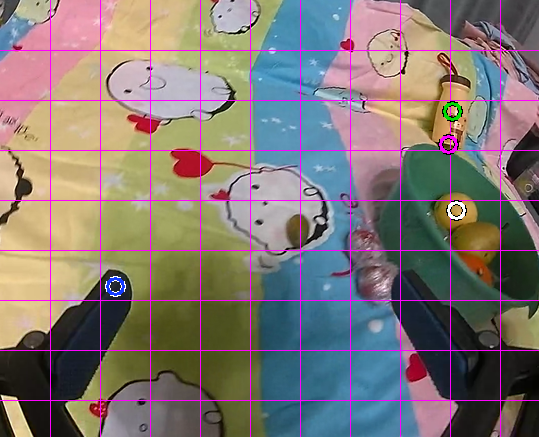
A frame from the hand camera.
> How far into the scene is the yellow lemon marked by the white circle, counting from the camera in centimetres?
Roughly 31.7 centimeters.
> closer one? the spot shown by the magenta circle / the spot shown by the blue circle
The spot shown by the blue circle.
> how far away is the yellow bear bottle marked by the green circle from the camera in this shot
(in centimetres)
Roughly 48.1 centimeters.
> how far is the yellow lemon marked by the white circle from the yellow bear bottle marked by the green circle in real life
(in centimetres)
Roughly 27.7 centimeters.
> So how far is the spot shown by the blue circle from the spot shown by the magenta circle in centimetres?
Roughly 57.5 centimeters.
